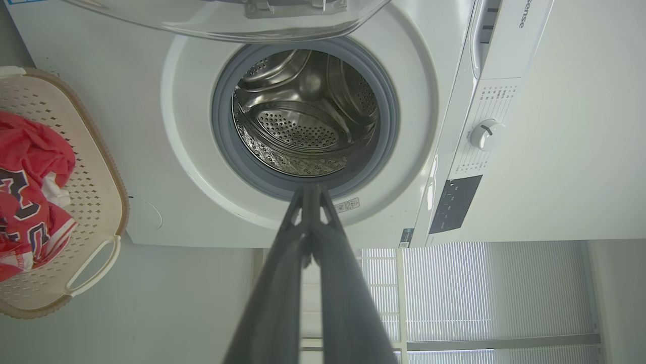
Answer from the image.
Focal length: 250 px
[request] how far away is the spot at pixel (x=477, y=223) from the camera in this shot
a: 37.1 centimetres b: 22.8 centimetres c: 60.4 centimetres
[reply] c: 60.4 centimetres
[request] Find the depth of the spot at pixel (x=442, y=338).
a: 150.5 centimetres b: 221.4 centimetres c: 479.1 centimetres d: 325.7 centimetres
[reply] a: 150.5 centimetres
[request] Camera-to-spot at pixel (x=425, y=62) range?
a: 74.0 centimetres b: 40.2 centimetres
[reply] b: 40.2 centimetres
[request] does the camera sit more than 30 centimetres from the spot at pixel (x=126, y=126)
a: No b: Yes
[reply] b: Yes
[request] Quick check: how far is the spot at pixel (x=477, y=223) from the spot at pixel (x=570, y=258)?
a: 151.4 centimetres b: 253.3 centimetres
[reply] a: 151.4 centimetres
